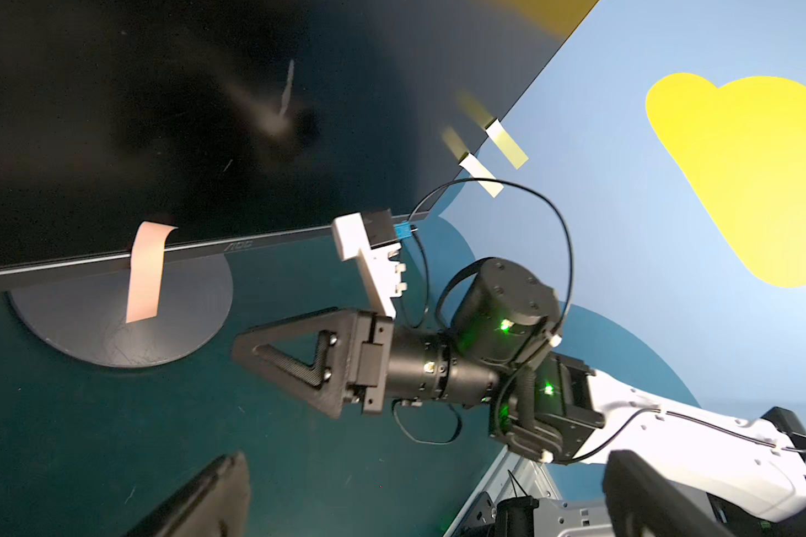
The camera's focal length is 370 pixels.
[request] how far left-right is the monitor near (77, 60) relative to the hand
[reply] Left 13.5 cm.
[request] Estimate depth: the monitor near (77, 60).
[reply] 14.3 cm.
[request] tell me up or down in the wrist image to point at the monitor near (77, 60)
[reply] Up.
